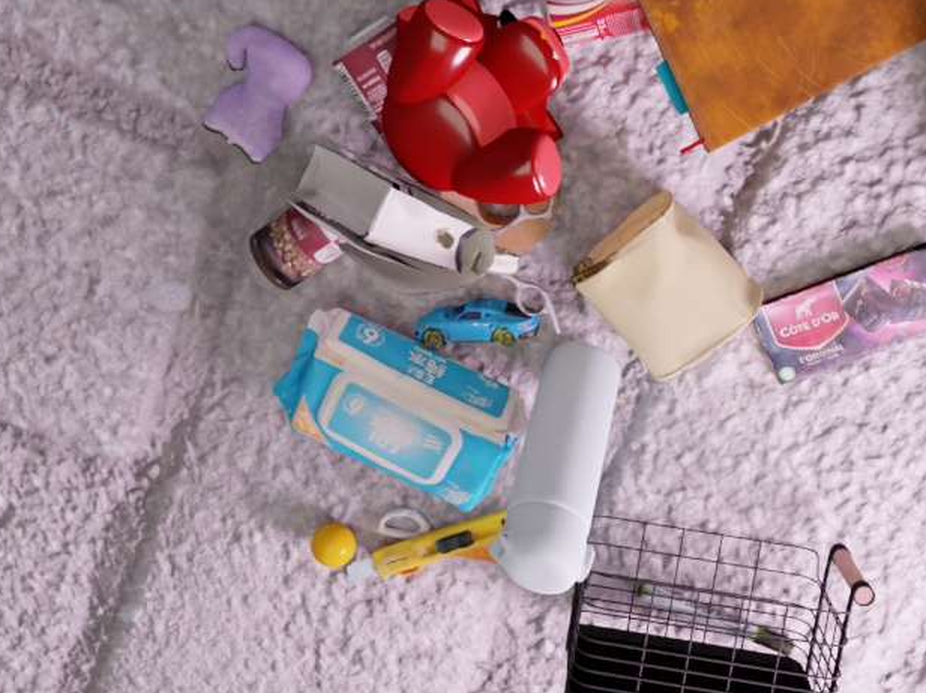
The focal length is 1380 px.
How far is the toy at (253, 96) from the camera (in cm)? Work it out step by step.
Opposite edges: (282, 36), (227, 141)
Physical span ≈ 9.5 cm
Apparent span = √((282 − 227)² + (141 − 36)²) = 119 px
Distance = focal length × physical span ÷ apparent span = 1380 × 9.5 ÷ 119 = 110.2 cm
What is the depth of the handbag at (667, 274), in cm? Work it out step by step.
Opposite edges: (615, 228), (719, 346)
Physical span ≈ 12.5 cm
Apparent span = √((719 − 615)² + (346 − 228)²) = 157 px
Distance = focal length × physical span ÷ apparent span = 1380 × 12.5 ÷ 157 = 109.9 cm
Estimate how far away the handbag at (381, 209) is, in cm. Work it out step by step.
Opposite edges: (306, 165), (497, 272)
Physical span ≈ 16.3 cm
Apparent span = √((497 − 306)² + (272 − 165)²) = 219 px
Distance = focal length × physical span ÷ apparent span = 1380 × 16.3 ÷ 219 = 102.7 cm
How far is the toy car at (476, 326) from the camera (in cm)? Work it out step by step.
Opposite edges: (414, 324), (540, 320)
Physical span ≈ 10.4 cm
Apparent span = √((540 − 414)² + (324 − 320)²) = 126 px
Distance = focal length × physical span ÷ apparent span = 1380 × 10.4 ÷ 126 = 113.9 cm
